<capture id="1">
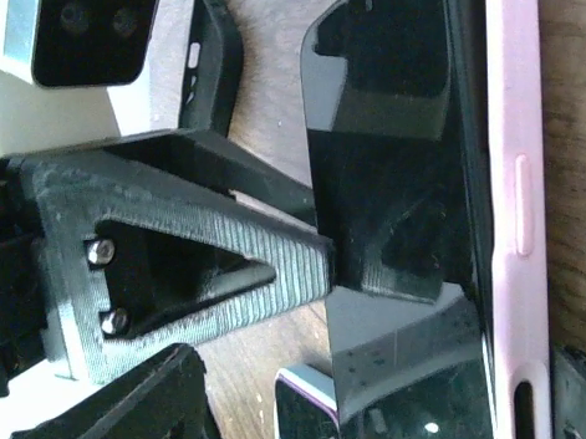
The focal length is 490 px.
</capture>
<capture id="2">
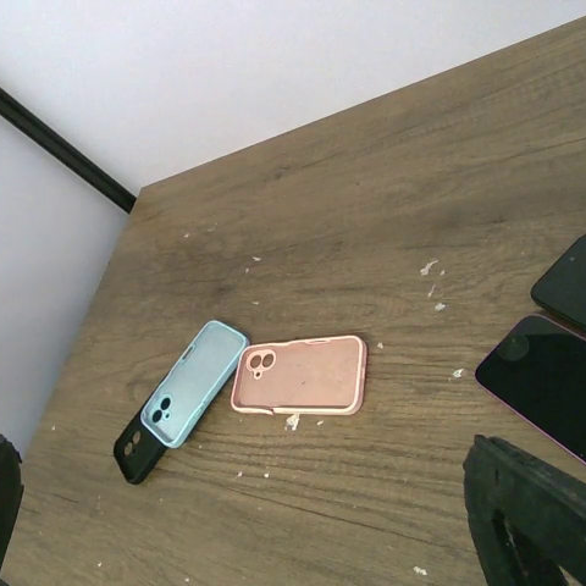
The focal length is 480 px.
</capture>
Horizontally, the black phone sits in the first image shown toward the right.
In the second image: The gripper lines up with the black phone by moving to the right.
